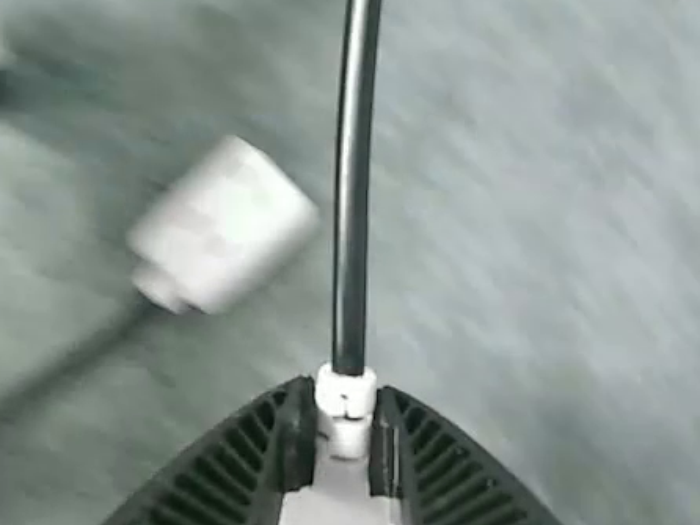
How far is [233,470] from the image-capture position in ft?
0.348

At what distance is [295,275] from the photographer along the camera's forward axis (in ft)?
0.824

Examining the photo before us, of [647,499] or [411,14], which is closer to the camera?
[647,499]

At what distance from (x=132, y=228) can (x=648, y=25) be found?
0.682 feet

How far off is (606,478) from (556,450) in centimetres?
1.9

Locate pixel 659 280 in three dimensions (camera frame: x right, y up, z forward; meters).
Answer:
(0.110, -0.006, 0.250)

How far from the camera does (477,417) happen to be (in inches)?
9.42

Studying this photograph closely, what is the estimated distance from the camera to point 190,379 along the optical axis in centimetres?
24.4

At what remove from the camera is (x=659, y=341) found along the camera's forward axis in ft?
0.805

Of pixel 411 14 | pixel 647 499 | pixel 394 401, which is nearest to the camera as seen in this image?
pixel 394 401

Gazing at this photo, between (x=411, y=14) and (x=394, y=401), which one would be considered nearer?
(x=394, y=401)

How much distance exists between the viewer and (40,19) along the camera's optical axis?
27.6 centimetres

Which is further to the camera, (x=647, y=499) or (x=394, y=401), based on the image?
(x=647, y=499)

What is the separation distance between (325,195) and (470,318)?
67mm

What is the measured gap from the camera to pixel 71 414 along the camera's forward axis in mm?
241

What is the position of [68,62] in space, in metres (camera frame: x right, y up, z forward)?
(-0.105, 0.075, 0.273)

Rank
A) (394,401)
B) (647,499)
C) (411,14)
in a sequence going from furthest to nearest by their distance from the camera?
(411,14), (647,499), (394,401)

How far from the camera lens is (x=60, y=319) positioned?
0.250m

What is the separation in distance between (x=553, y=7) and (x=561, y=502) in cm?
18.1

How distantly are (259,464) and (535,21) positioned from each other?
22.1 centimetres

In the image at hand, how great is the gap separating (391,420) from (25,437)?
16.9 centimetres

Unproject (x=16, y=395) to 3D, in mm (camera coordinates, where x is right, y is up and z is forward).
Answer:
(-112, -45, 242)

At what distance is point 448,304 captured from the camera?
9.77 inches
